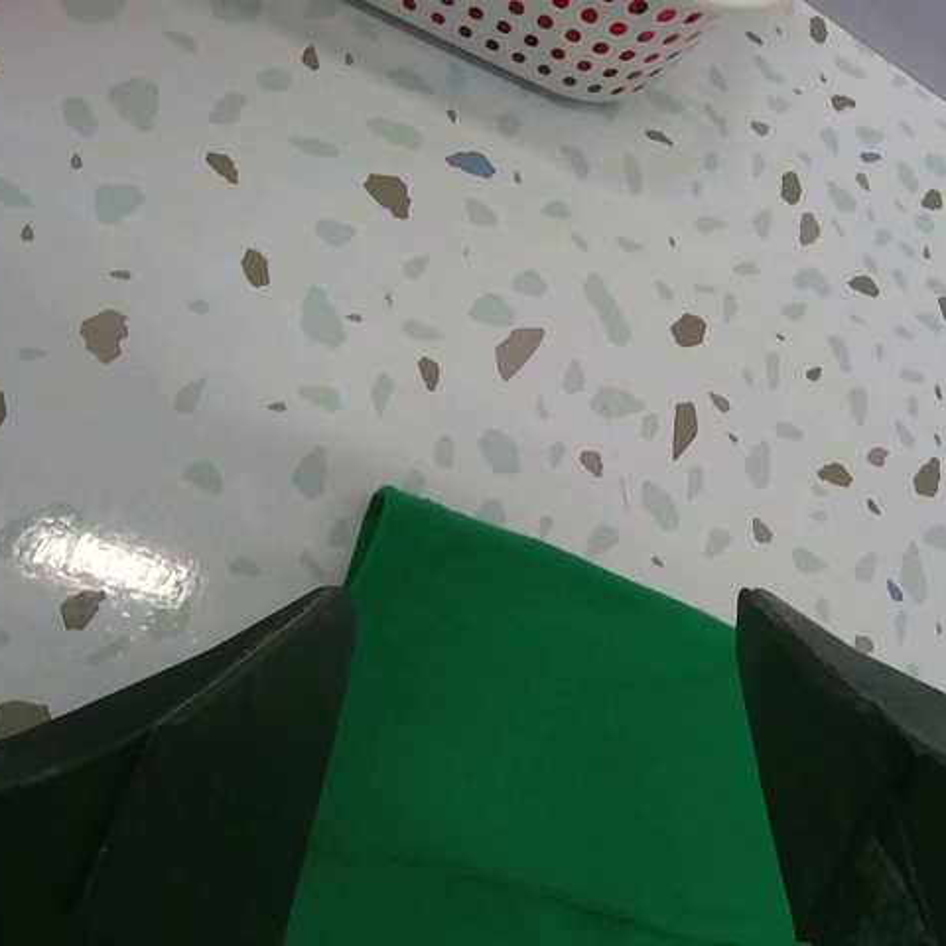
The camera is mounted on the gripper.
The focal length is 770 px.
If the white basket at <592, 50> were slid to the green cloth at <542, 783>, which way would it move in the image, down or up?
down
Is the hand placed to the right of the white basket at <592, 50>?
no
